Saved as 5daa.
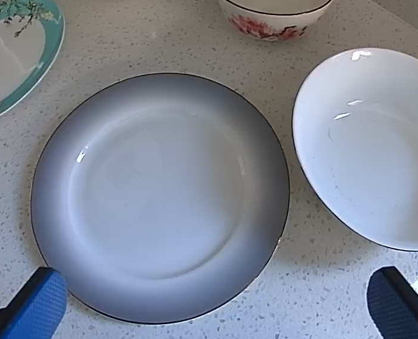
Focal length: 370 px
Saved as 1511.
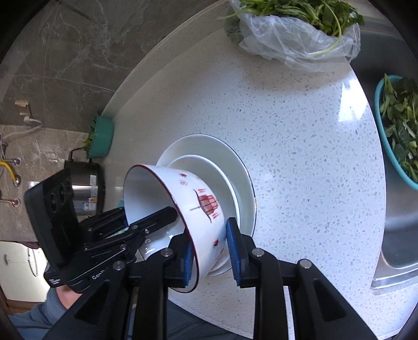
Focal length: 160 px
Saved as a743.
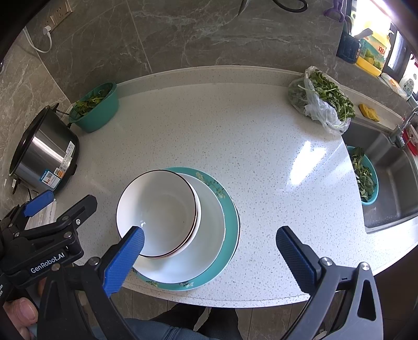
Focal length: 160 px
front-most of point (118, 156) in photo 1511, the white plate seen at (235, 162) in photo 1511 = The white plate seen at (235, 162) in photo 1511
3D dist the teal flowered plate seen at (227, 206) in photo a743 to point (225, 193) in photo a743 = 22 mm
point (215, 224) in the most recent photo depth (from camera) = 196 mm
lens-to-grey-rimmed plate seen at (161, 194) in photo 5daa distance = 272 mm
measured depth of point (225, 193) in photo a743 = 233 mm
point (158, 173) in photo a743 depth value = 180 mm
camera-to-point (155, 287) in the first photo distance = 244 mm
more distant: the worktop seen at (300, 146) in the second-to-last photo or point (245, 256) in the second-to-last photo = The worktop seen at (300, 146) in the second-to-last photo
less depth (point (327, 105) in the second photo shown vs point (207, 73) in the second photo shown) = Point (327, 105) in the second photo shown
